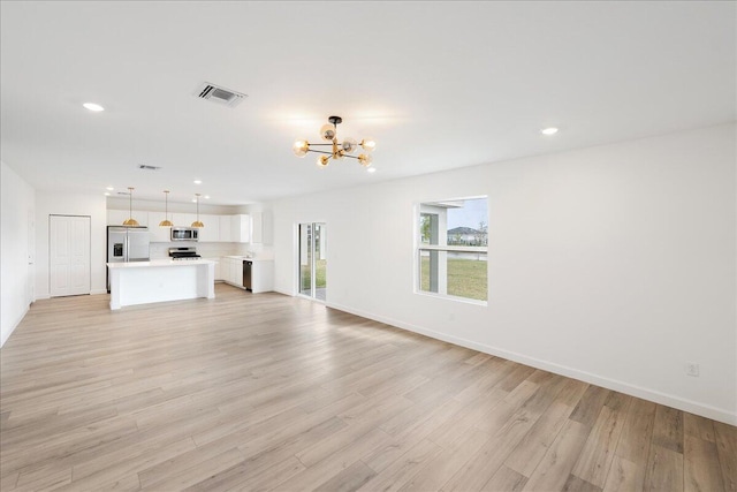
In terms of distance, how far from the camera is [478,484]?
207cm

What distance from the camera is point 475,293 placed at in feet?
15.4

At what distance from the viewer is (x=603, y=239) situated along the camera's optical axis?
3422mm

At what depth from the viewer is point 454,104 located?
2484mm

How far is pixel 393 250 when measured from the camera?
5660mm

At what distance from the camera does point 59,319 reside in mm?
5844

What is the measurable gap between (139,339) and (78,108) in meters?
3.46

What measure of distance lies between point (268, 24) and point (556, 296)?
12.5 feet

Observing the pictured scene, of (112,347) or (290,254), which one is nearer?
(112,347)

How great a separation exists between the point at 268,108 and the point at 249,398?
8.56ft

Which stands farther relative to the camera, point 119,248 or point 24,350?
point 119,248

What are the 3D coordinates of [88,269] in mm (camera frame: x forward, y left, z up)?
(8258, 7070, -581)

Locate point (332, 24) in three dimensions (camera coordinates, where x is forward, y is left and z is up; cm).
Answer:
(156, 17, 105)

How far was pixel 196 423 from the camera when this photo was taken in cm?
269

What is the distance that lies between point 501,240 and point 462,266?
30.6 inches

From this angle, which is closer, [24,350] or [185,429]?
[185,429]

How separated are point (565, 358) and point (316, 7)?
13.4 ft

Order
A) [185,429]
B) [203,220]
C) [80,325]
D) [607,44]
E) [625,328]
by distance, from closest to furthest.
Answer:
[607,44], [185,429], [625,328], [80,325], [203,220]

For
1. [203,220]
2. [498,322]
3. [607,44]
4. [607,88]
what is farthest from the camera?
[203,220]

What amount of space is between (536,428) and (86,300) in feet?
30.5

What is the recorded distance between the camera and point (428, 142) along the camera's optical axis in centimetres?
344

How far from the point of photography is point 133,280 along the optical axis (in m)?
7.10

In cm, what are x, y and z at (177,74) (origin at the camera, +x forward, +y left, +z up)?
(206, 120, 108)
